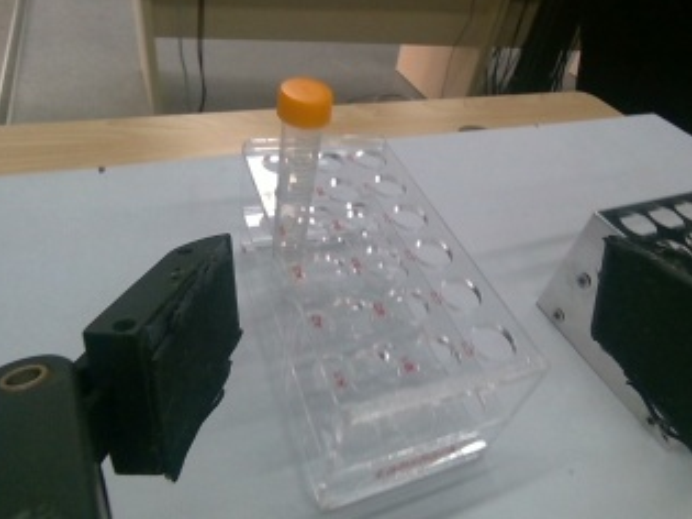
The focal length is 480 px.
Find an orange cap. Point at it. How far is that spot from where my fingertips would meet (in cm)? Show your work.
Where the fingertips would meet: pixel (408, 263), depth ≈ 11.2 cm
Orange cap: pixel (306, 97), depth ≈ 17.8 cm
Forward = object depth − fingertip depth = 17.8 − 11.2 = 6.6 cm
Right of the fingertips ≈ -3.2 cm
Down from the fingertips ≈ -6.1 cm
Straight-line distance = √(forward² + right² + down²) = √(6.6² + (-3.2)² + (-6.1)²) = 9.5 cm
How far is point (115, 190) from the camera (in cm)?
30.3
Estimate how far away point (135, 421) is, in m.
0.07
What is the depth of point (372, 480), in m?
0.18
